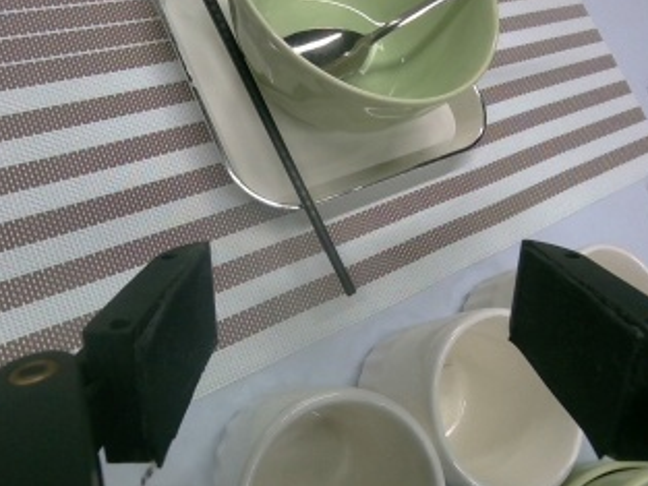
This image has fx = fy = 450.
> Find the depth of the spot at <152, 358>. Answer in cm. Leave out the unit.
6.9
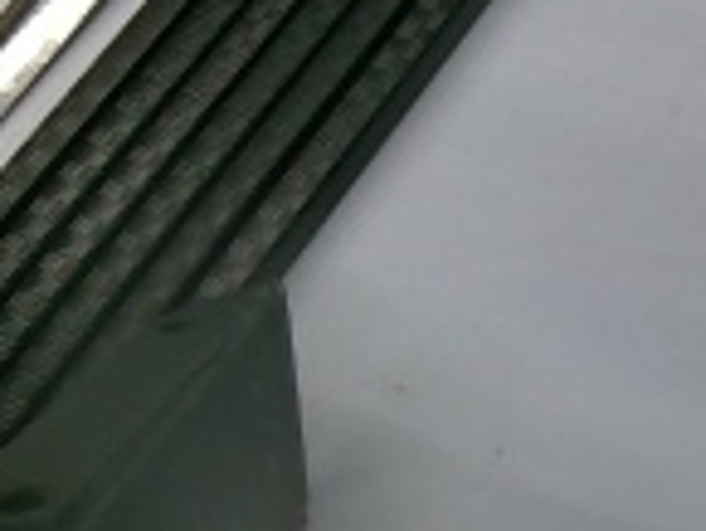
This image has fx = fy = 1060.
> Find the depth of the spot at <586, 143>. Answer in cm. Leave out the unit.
11.8
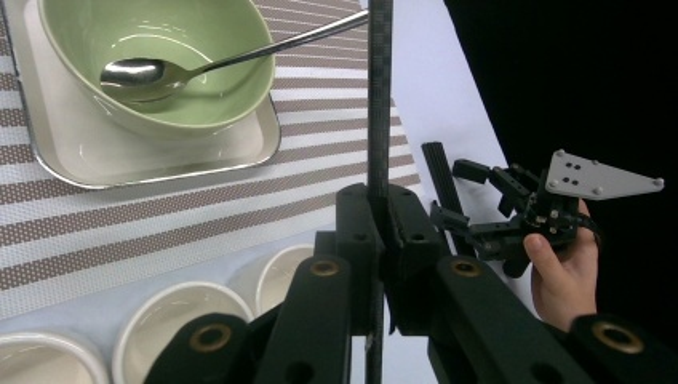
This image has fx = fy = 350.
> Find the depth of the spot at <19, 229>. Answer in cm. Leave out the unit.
18.9
